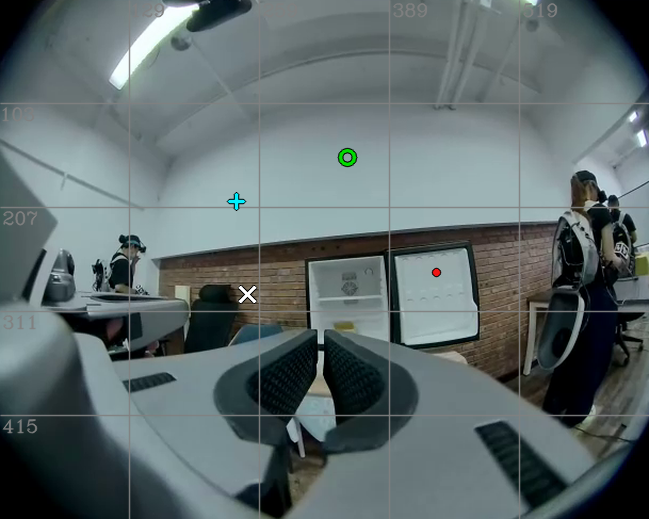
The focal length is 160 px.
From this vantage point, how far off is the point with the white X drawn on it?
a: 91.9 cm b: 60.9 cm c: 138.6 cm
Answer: c
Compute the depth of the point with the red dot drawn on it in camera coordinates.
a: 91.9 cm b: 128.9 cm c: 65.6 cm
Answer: c
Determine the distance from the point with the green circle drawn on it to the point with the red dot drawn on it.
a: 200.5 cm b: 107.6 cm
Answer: b
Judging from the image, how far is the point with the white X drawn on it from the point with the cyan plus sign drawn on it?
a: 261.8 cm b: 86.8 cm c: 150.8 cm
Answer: b
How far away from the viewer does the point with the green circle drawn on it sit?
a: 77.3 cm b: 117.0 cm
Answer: b
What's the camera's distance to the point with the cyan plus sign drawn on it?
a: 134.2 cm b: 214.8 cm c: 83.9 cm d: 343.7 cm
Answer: a
